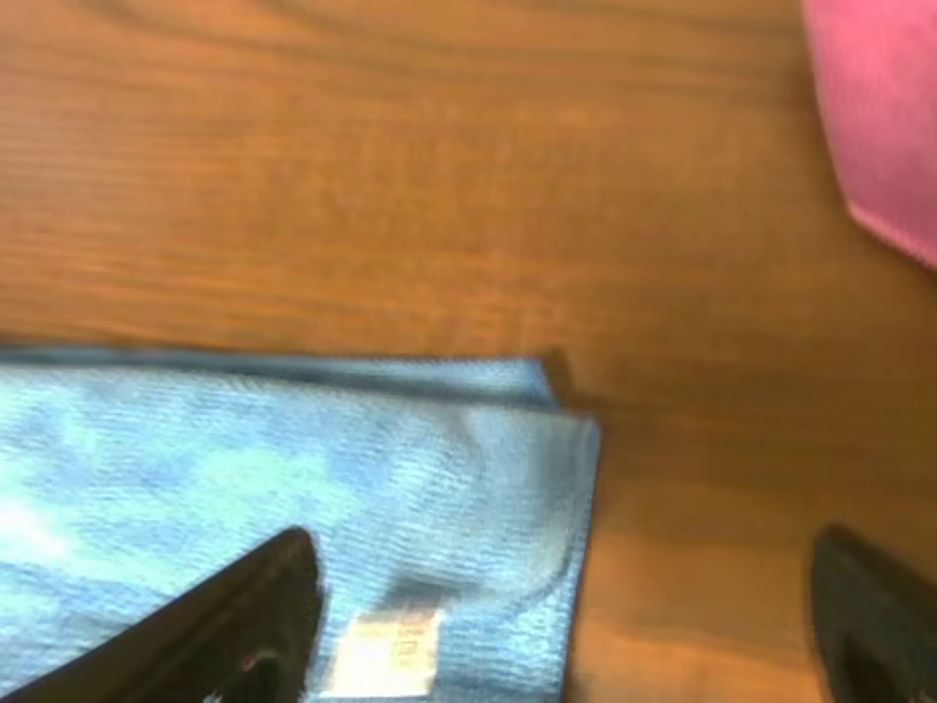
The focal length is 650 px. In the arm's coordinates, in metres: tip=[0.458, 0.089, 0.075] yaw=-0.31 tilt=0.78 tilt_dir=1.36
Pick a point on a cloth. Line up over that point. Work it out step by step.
Cloth: pixel (126, 463)
Going straight down, the gripper lands at: (584, 579)
Offset right in the image ≈ -0.129 m
Offset up in the image ≈ 0.030 m
Image right, in the arm's axes = (cos(yaw), sin(yaw)) = (cos(-0.31), sin(-0.31)) = (0.952, -0.305)
Image up, in the arm's axes = (-sin(yaw), cos(yaw)) = (0.305, 0.952)
Move = offset right * image right + offset up * image up = -0.129 * (0.952, -0.305) + 0.030 * (0.305, 0.952) = (-0.114, 0.068) m
Goal = tip + move = (0.458, 0.089) + (-0.114, 0.068) = (0.344, 0.157) m
Distance to move = sqrt((-0.114)^2 + 0.068^2) = 0.133 m
Lined up to begin with (within 0.02 m)? 0.133 >= 0.02, so no
